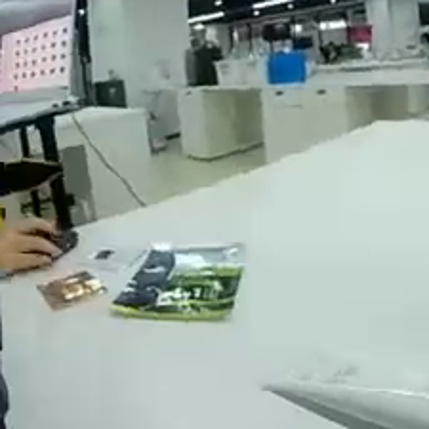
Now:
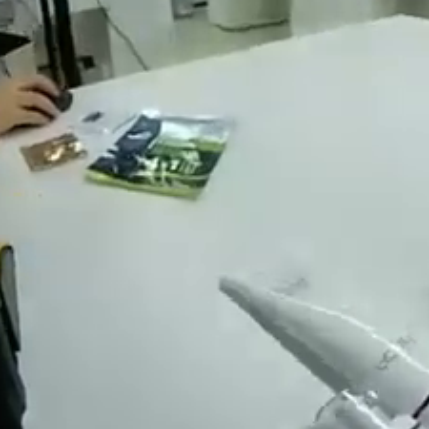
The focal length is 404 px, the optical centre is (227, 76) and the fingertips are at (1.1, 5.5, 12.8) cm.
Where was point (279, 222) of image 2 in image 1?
[311, 326]
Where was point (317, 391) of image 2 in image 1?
out of view
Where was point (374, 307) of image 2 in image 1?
[421, 376]
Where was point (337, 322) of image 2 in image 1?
[390, 396]
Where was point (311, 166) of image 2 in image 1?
[328, 274]
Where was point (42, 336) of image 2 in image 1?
out of view
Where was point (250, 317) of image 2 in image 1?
[307, 410]
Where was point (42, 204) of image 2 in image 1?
[71, 338]
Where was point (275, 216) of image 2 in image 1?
[306, 322]
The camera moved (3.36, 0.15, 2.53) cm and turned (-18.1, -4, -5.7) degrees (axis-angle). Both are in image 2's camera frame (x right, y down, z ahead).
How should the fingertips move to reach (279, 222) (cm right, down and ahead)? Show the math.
Same point in image 1: (311, 326)
Lens distortion: too large to triangulate
Estimated depth ~ 30.4 cm
Right of the camera ~ 4.1 cm
Down from the camera ~ 11.6 cm
Offset = (right, down, depth) - fingertips = (4.1, 11.6, 30.4) - (1.1, 5.5, 12.8) = (3.0, 6.1, 17.6) cm
Is that point where the fingertips would close? no
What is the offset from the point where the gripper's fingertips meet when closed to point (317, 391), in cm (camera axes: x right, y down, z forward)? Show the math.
Same point in image 1: out of view, so can't triangulate
Estimated depth ~ 16.2 cm
Right of the camera ~ 4.8 cm
Down from the camera ~ 16.8 cm
Offset = (right, down, depth) - fingertips = (4.8, 16.8, 16.2) - (1.1, 5.5, 12.8) = (3.7, 11.3, 3.4) cm
Is that point where the fingertips would close? no
